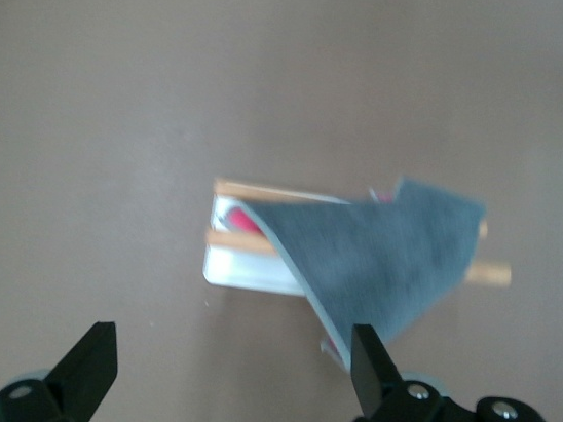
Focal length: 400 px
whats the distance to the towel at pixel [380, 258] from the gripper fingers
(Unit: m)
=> 0.12
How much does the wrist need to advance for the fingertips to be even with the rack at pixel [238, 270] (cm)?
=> 23
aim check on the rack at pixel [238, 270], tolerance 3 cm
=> no
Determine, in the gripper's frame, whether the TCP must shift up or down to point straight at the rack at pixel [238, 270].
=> down
